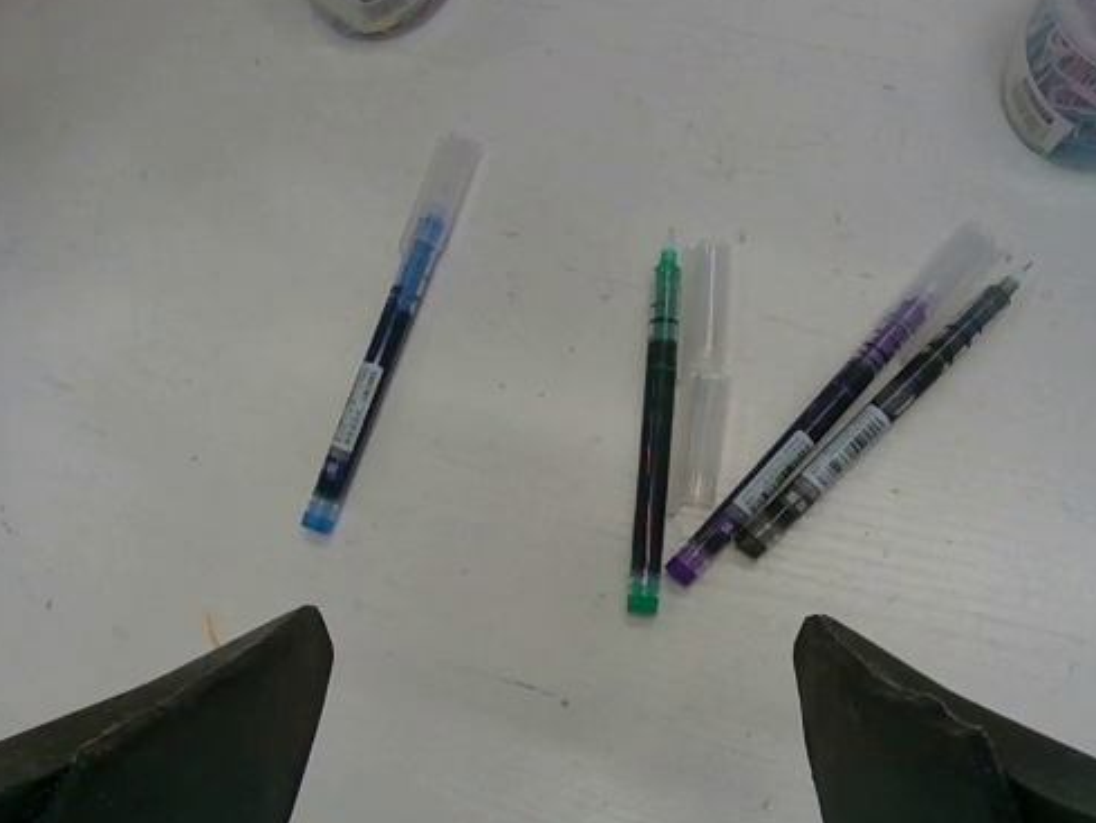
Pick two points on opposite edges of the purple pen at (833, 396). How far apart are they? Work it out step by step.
True size: about 14.6 cm
Opposite edges: (668, 572), (988, 233)
Size in pixels = sqrt((988 - 668)^2 + (572 - 233)^2) = 466 px
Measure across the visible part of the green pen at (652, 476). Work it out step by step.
True size: about 12.5 cm
Opposite edges: (642, 615), (672, 233)
Size in pixels = sqrt((672 - 642)^2 + (615 - 233)^2) = 383 px
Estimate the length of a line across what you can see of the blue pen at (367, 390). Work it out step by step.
True size: about 14.4 cm
Opposite edges: (315, 529), (463, 139)
Size in pixels = sqrt((463 - 315)^2 + (529 - 139)^2) = 417 px
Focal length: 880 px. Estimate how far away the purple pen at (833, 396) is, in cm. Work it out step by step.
Depth = focal length * true size / size in pixels = 880 * 14.6 / 466 = 27.6 cm
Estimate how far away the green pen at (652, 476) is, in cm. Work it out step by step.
Depth = focal length * true size / size in pixels = 880 * 12.5 / 383 = 28.7 cm
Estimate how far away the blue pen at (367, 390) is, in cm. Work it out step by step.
Depth = focal length * true size / size in pixels = 880 * 14.4 / 417 = 30.4 cm
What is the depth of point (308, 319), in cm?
30.3
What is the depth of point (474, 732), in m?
0.275
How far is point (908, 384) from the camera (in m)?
0.263
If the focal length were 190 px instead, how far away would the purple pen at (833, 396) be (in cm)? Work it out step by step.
Depth = focal length * true size / size in pixels = 190 * 14.6 / 466 = 6.0 cm
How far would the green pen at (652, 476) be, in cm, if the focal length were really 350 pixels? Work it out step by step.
Depth = focal length * true size / size in pixels = 350 * 12.5 / 383 = 11.4 cm
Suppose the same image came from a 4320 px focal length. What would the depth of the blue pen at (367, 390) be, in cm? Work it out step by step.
Depth = focal length * true size / size in pixels = 4320 * 14.4 / 417 = 149.2 cm
